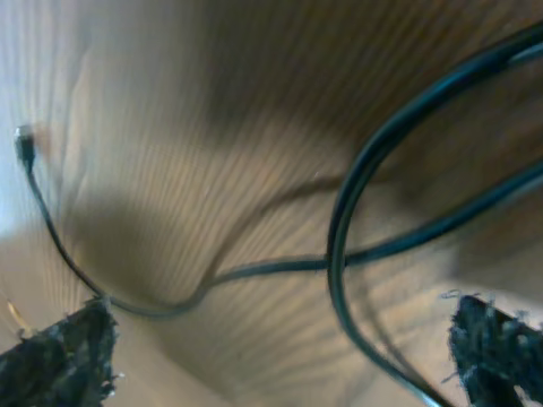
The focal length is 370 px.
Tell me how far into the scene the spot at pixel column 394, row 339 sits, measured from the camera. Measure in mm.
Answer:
135 mm
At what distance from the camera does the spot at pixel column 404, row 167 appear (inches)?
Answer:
4.0 in
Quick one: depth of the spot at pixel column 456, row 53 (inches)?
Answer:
3.2 in
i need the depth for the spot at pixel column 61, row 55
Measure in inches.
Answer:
7.2 in
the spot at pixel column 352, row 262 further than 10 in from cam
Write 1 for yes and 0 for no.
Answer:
0
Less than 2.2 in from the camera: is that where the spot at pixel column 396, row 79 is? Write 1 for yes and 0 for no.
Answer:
0
